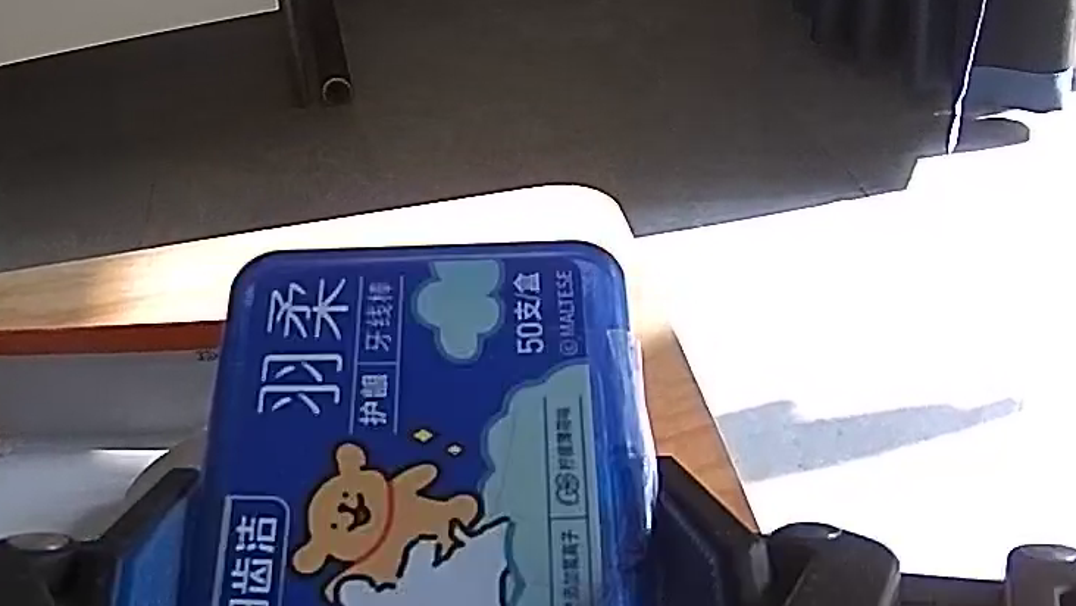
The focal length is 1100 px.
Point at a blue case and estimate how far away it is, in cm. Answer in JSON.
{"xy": [410, 592], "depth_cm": 11.3}
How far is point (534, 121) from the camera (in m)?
1.289
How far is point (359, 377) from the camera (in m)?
0.132
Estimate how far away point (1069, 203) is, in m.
1.021
